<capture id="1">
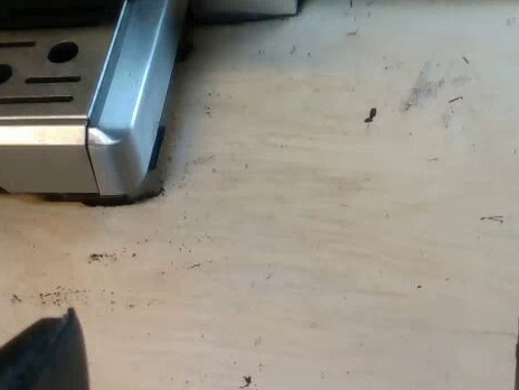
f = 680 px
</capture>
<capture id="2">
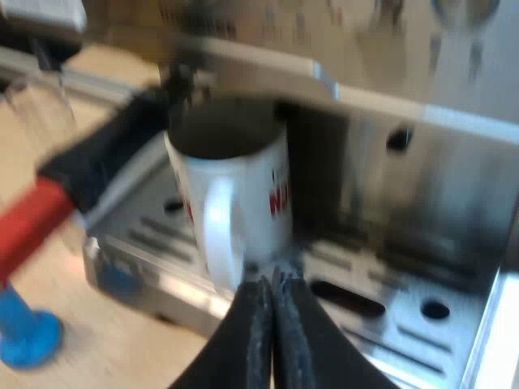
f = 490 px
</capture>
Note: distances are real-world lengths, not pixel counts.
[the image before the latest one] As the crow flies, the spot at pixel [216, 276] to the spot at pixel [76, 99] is 13.2 centimetres.
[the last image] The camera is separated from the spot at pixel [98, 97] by 69.7 centimetres.
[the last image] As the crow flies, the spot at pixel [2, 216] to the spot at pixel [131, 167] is 26.0 centimetres.
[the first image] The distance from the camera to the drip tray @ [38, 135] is 39.8 centimetres.
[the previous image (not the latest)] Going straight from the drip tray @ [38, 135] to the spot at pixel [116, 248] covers 7.9 centimetres.
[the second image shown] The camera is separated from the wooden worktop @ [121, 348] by 41.2 centimetres.
